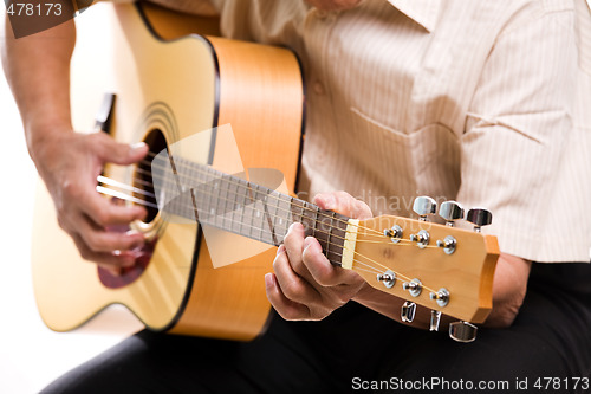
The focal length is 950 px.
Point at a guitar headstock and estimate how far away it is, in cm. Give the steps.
Location: (428, 259)
Edges: (346, 236), (492, 277)
Size in pixels = sqrt((492 - 346)^2 + (277 - 236)^2) = 152 px
Physical size ≈ 19.4 cm
Distance = focal length * physical size / size in pixels = 950 * 19.4 / 152 = 121.2 cm
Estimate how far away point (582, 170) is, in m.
1.606
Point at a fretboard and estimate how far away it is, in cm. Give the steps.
Location: (242, 206)
Edges: (153, 175), (344, 237)
Size in pixels = sqrt((344 - 153)^2 + (237 - 175)^2) = 201 px
Physical size ≈ 31.8 cm
Distance = focal length * physical size / size in pixels = 950 * 31.8 / 201 = 150.3 cm
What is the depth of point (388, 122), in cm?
166.5
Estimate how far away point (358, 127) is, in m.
1.725
